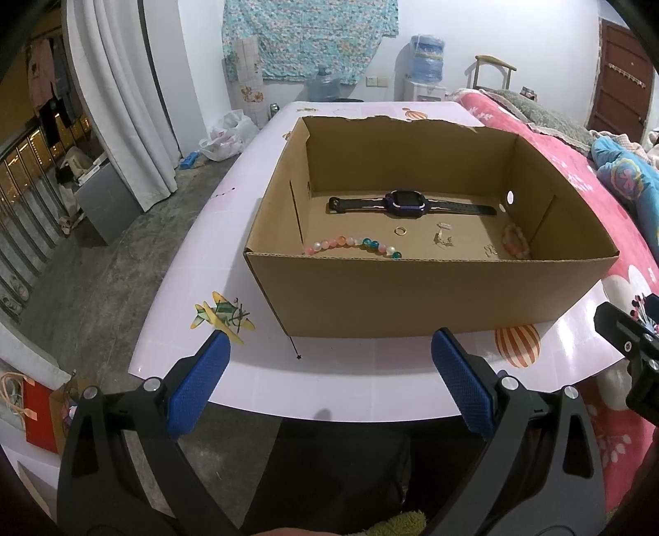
The open cardboard box located at column 412, row 297 or the dark smartwatch located at column 405, row 203, which one's closer? Reply in plain English. Between the dark smartwatch located at column 405, row 203 and the open cardboard box located at column 412, row 297, the lens is nearest to the open cardboard box.
Give the depth of the pale pink table located at column 330, row 384 relative to the camera. A rough figure will do. Reply in plain English. The pale pink table located at column 330, row 384 lies at roughly 194 millimetres from the camera.
Which lies at the greater depth: point column 242, row 111 or point column 440, row 280? Reply in plain English. In this photo, of point column 242, row 111 and point column 440, row 280, the more distant one is point column 242, row 111.
